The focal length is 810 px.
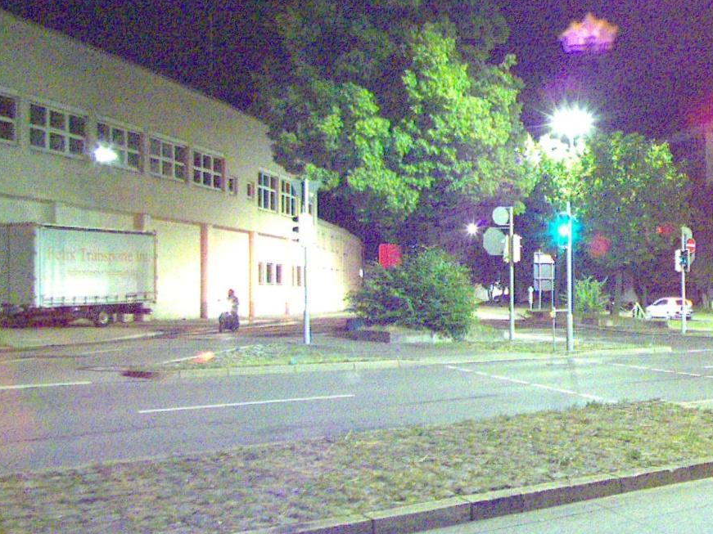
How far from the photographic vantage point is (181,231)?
4316 cm

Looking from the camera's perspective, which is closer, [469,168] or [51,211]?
[469,168]

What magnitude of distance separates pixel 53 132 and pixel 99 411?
94.2 feet

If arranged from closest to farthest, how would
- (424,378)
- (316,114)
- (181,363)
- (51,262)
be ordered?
(424,378) < (181,363) < (316,114) < (51,262)

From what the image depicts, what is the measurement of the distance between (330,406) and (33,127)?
35.3 m

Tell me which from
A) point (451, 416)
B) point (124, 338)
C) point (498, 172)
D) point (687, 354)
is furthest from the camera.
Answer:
point (498, 172)

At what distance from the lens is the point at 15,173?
107 feet

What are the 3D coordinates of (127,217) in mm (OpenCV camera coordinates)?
(-10656, -2245, 39165)

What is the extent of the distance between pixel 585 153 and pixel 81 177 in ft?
76.8

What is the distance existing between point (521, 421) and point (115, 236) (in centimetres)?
2779

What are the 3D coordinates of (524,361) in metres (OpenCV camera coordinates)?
(3.35, 1.82, 15.73)

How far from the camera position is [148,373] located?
13416mm

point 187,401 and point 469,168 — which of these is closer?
point 187,401

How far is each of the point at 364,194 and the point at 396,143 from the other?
1640mm

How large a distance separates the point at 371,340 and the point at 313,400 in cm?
1194

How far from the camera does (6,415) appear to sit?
29.8 ft

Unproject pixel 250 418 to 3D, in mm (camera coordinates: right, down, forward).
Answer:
(-1146, 1599, 8983)

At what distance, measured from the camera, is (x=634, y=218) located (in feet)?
127

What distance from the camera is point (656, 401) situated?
925 centimetres

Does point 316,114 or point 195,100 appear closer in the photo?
point 316,114

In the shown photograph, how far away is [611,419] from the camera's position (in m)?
7.71

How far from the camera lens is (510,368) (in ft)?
48.1

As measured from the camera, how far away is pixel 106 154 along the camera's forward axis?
3761 cm
